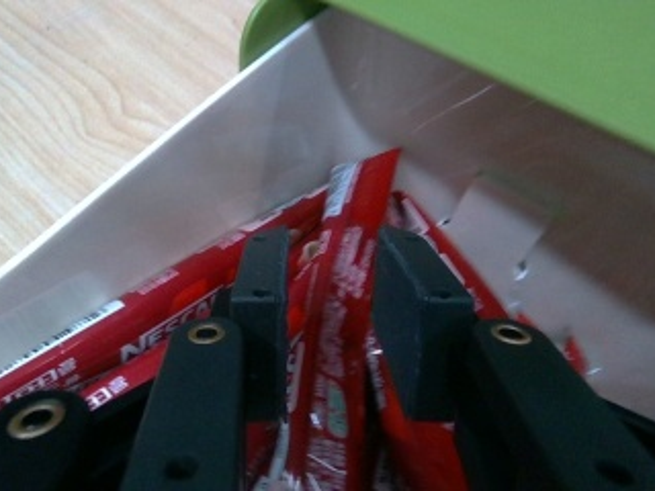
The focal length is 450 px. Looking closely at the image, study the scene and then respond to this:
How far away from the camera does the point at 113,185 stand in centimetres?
8.9

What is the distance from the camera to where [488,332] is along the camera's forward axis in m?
0.070

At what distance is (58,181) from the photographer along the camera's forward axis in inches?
9.29

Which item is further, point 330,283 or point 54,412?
point 330,283

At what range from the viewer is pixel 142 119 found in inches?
10.32

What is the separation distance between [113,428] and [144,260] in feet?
0.176

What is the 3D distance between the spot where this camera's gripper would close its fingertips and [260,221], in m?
0.036

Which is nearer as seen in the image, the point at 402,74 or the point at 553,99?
the point at 553,99

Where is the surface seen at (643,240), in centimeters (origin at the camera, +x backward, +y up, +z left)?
(-12.3, 0.1, -8.2)

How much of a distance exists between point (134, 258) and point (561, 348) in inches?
5.97

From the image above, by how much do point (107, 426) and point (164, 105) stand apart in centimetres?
24.7

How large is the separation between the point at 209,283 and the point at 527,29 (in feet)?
0.321

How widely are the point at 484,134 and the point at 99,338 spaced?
4.56 inches

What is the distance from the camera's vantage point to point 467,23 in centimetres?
10.3

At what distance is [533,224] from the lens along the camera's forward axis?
14.1 centimetres

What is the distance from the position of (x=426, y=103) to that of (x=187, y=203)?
0.076 meters

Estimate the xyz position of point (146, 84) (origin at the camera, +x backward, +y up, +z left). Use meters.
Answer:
(-0.279, 0.105, 0.118)

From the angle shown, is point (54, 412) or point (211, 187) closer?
point (54, 412)

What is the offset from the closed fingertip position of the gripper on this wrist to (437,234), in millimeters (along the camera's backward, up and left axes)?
(-38, 10, -37)

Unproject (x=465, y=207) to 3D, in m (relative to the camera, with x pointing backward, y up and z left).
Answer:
(-0.152, 0.013, -0.045)

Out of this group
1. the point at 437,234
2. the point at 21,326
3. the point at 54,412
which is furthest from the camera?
the point at 437,234

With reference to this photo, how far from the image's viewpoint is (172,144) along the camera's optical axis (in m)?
0.098

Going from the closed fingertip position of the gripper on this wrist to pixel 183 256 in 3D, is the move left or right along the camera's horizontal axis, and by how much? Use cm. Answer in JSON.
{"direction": "left", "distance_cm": 3.9}

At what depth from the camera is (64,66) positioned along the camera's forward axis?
0.287 meters

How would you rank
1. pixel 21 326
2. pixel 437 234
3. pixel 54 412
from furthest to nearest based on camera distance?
pixel 437 234, pixel 21 326, pixel 54 412

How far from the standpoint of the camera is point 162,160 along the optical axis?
0.098m

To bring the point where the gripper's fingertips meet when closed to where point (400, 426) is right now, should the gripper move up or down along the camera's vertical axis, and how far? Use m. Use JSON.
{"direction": "down", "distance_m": 0.033}
